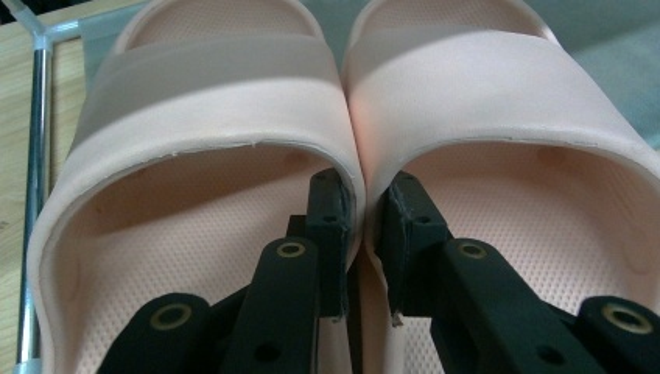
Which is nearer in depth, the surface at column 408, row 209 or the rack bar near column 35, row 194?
the surface at column 408, row 209
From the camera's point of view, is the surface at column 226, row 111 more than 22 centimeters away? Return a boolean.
false
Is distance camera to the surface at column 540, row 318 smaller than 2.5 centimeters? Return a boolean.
false
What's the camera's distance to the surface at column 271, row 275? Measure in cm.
6.4 centimeters
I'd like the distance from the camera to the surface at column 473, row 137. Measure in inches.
3.5 inches
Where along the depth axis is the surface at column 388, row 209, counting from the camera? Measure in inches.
3.6 inches
